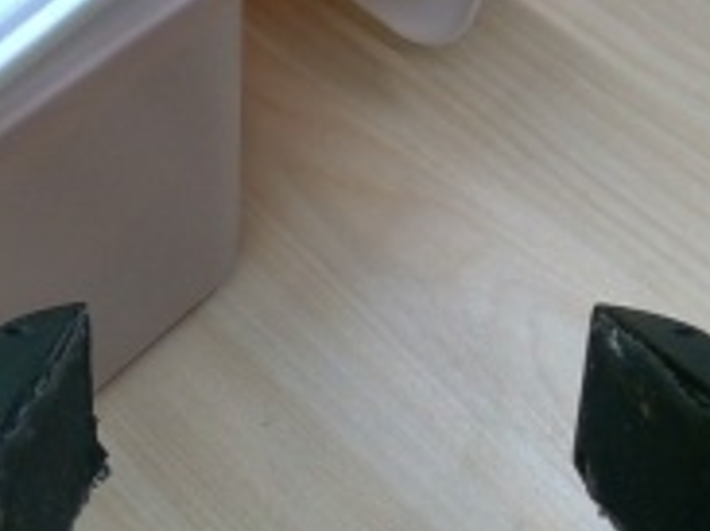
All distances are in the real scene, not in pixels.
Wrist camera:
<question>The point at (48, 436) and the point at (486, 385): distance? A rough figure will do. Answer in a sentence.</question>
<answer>I get 7 inches.</answer>
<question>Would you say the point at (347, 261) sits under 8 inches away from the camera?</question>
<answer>No</answer>
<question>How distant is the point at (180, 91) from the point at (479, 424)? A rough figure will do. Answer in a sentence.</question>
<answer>My estimate is 5 inches.</answer>
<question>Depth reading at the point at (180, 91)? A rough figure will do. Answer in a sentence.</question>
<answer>I'd say 6 inches.</answer>
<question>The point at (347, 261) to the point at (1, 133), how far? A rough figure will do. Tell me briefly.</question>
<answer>6 inches or so.</answer>
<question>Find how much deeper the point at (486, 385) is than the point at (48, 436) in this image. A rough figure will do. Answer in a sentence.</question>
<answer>The point at (486, 385) is farther by 6 inches.</answer>
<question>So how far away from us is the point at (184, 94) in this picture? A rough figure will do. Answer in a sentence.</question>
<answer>That's 6 inches.</answer>
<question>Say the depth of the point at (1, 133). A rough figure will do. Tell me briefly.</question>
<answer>Maybe 5 inches.</answer>
